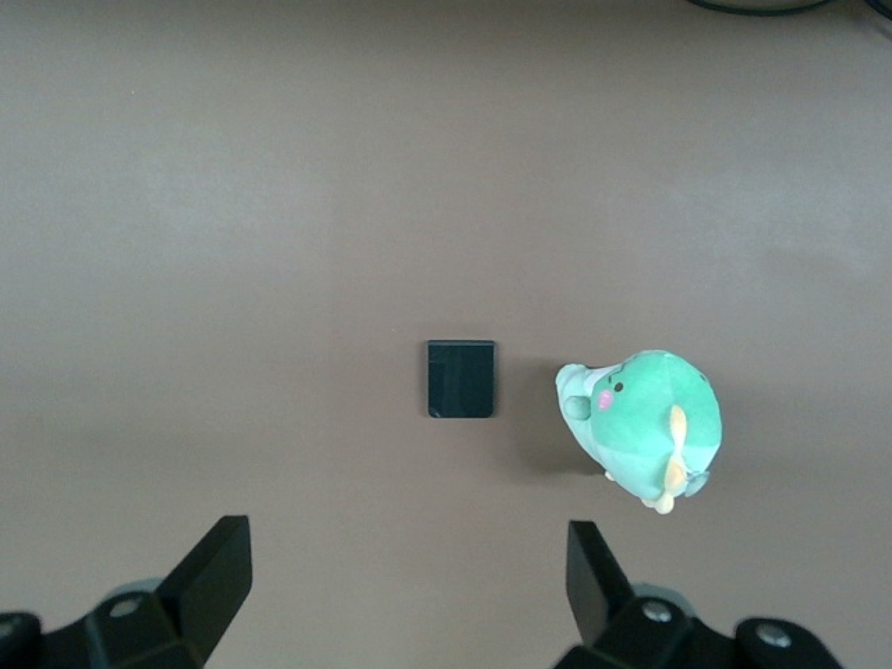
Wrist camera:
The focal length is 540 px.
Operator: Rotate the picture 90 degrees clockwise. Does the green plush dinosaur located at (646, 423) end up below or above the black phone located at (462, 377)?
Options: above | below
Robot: below
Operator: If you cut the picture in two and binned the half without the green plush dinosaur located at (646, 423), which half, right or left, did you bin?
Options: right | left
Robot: left
